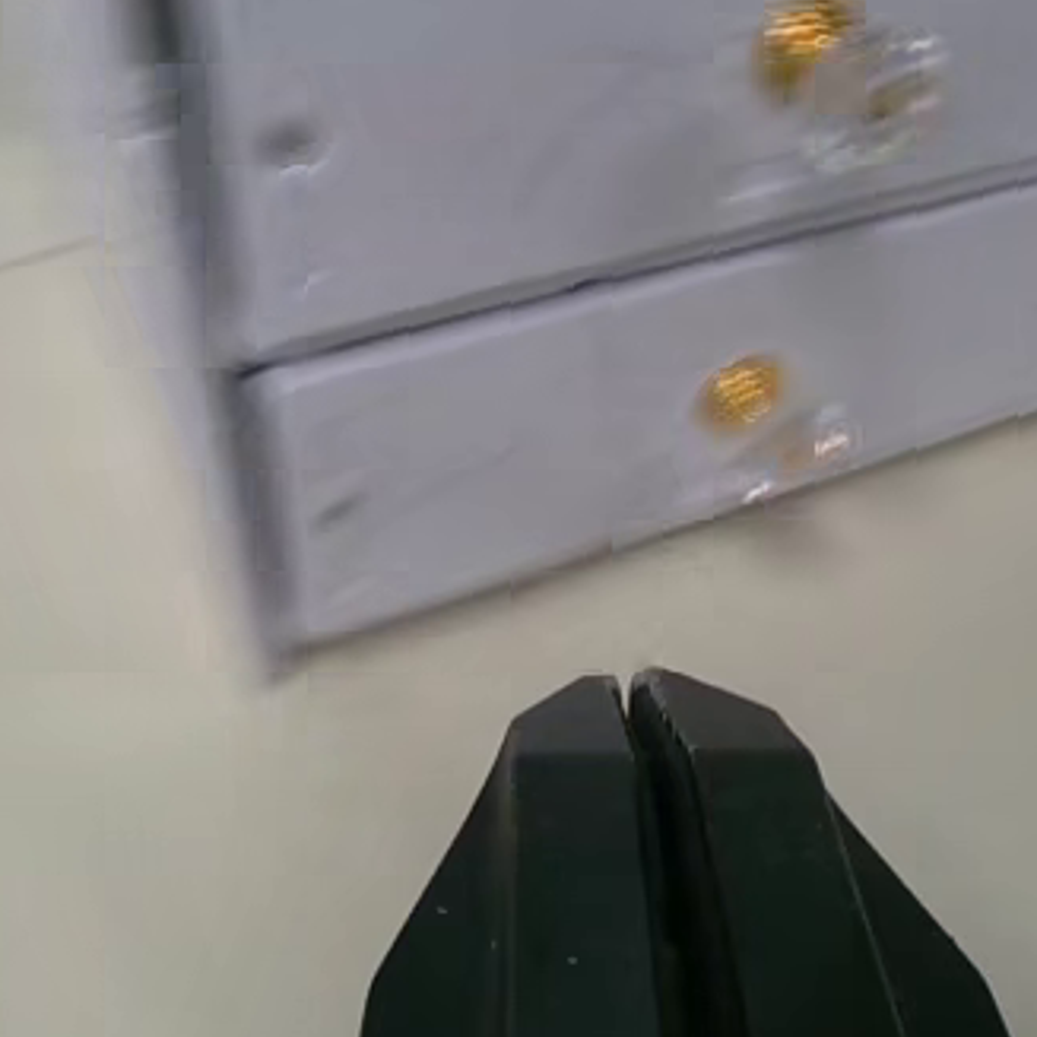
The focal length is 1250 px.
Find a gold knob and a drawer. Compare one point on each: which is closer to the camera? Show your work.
Gold knob: pixel (746, 391), depth ≈ 19.7 cm
Drawer: pixel (486, 96), depth ≈ 14.3 cm
Comparison: 14.3 < 19.7
Answer: drawer
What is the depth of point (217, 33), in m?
0.127
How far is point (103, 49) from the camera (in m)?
0.133
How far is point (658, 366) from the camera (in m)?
0.184
